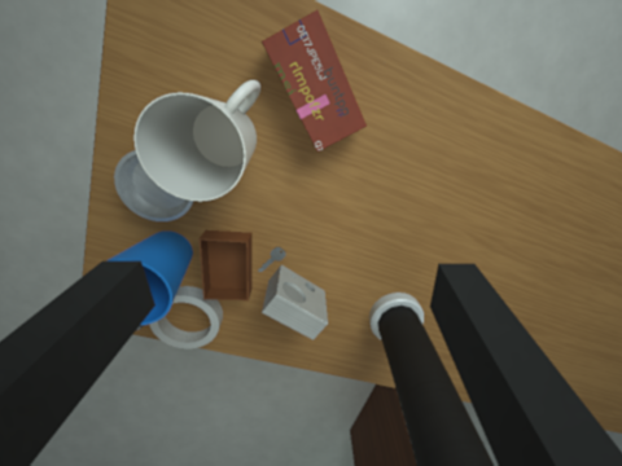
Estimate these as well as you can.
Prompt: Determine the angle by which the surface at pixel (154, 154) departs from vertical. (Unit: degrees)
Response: 4

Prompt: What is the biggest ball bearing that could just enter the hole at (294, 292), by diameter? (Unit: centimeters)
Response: 4

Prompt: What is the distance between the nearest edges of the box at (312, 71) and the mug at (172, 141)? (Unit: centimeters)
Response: 2

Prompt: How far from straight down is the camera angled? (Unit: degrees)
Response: 23

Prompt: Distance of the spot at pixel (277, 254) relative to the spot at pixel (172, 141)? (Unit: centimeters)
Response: 20

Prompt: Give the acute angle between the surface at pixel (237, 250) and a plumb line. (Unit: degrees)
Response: 90

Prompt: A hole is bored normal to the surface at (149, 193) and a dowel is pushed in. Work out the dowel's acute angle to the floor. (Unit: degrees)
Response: 89

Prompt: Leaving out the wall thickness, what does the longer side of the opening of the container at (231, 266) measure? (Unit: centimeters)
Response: 9

